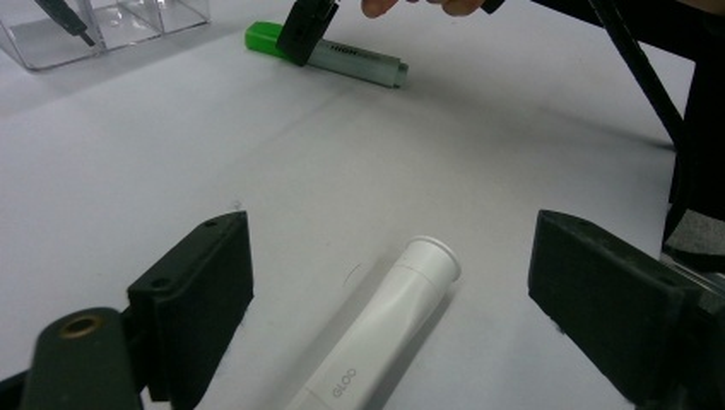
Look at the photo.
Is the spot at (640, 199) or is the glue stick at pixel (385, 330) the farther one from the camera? The spot at (640, 199).
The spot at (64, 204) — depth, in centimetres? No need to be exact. 17 centimetres.
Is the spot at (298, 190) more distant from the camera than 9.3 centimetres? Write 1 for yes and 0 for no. 1
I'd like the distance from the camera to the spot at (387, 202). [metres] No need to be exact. 0.20 metres.
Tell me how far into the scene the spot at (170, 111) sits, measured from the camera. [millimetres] 218 millimetres.
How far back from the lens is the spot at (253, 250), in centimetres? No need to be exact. 17 centimetres.
